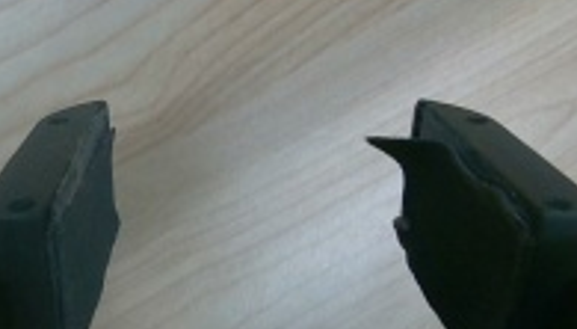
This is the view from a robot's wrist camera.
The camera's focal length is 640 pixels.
Q: Camera distance of the point at (176, 283)?
[A] 55.4 centimetres
[B] 16.0 centimetres
[C] 29.8 centimetres
[D] 8.6 centimetres
A: [B]
Q: What's the spatial distance between the point at (42, 146) and the point at (350, 105)?
[A] 35.3 centimetres
[B] 5.1 centimetres
[C] 9.8 centimetres
[D] 18.6 centimetres
A: [C]
Q: What is the distance between the camera and the point at (66, 164)?
[A] 1.1 centimetres
[B] 4.4 centimetres
[C] 2.2 centimetres
[D] 8.8 centimetres
A: [D]
Q: Identify whichever of the point at (554, 300) and the point at (149, 167) lies farther from the camera.
[A] the point at (149, 167)
[B] the point at (554, 300)
A: [A]
Q: Along the viewing direction, how far away is the point at (42, 146)?
[A] 20.4 centimetres
[B] 9.3 centimetres
[C] 13.8 centimetres
[D] 6.3 centimetres
A: [B]
Q: From where this photo was taken, how far away is the point at (350, 105)?
[A] 8.2 centimetres
[B] 17.5 centimetres
[C] 3.9 centimetres
A: [B]
Q: What distance separates the point at (93, 66) from the camera?
[A] 15.6 centimetres
[B] 22.2 centimetres
A: [A]
Q: How far is the point at (176, 283) located from the point at (66, 164)?
[A] 2.7 centimetres
[B] 7.8 centimetres
[C] 4.6 centimetres
A: [B]
